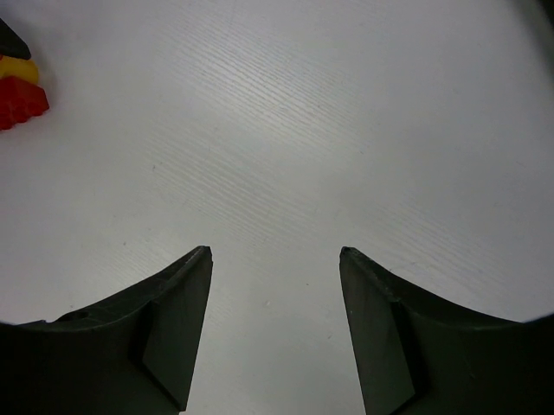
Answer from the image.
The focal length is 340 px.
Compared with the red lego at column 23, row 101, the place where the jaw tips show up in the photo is lower.
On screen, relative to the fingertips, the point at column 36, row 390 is lower.
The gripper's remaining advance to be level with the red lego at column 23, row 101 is 16.1 cm.
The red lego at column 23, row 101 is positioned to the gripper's left.
